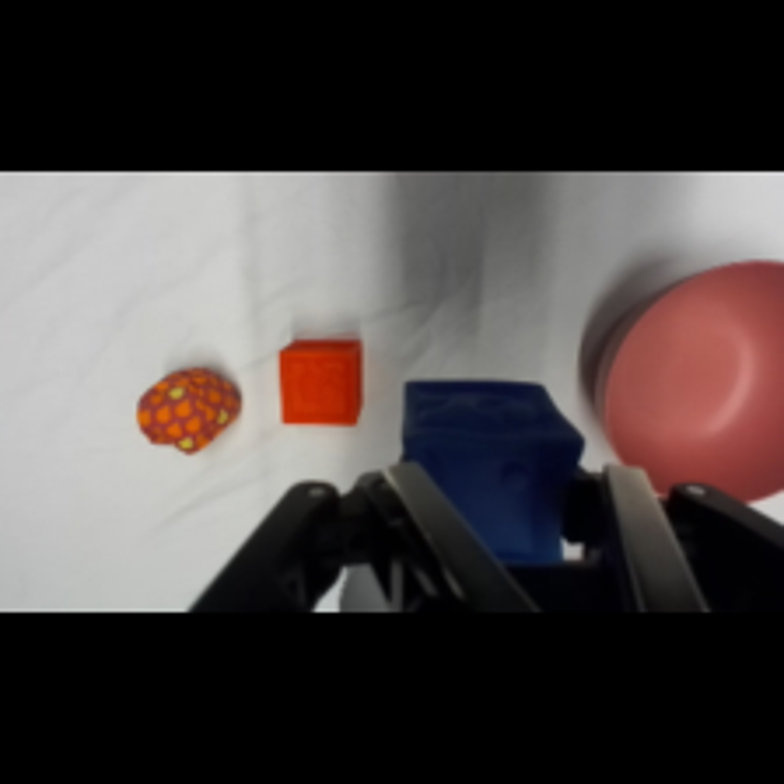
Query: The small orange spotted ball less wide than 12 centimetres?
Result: yes
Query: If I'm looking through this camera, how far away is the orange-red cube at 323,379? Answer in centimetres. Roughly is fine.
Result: 31 centimetres
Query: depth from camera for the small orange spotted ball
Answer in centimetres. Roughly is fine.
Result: 32 centimetres
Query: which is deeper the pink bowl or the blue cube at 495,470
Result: the pink bowl
